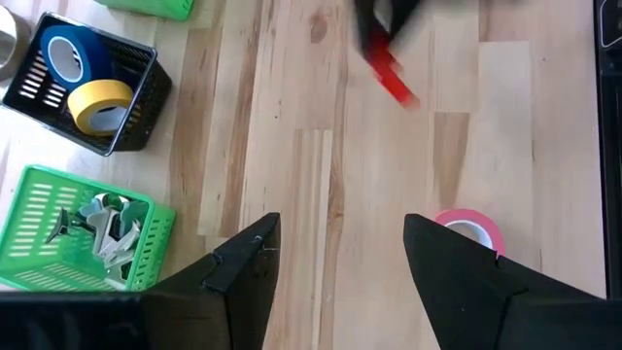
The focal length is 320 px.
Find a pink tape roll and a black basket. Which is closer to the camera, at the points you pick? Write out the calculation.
Pink tape roll: at (454, 218), depth ≈ 25.5 cm
Black basket: at (35, 96), depth ≈ 34.6 cm
Depths: 25.5 < 34.6
Closer: pink tape roll
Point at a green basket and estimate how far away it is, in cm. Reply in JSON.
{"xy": [54, 266], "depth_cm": 33.0}
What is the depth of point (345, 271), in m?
0.29
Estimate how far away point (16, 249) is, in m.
0.31
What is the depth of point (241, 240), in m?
0.08
